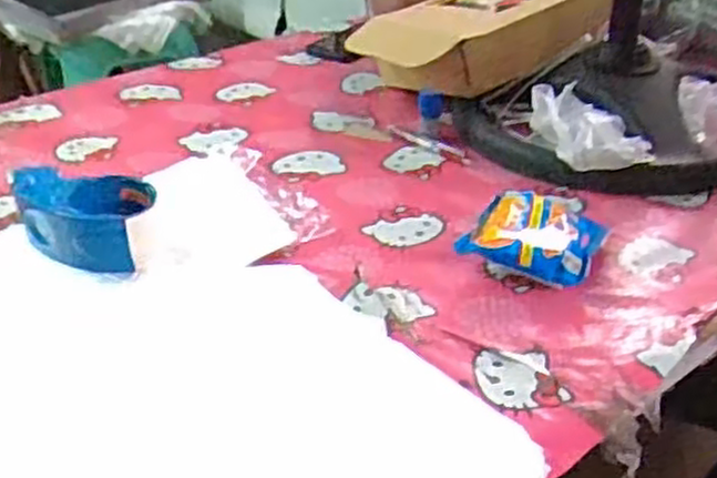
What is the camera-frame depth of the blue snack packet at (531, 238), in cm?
79.4
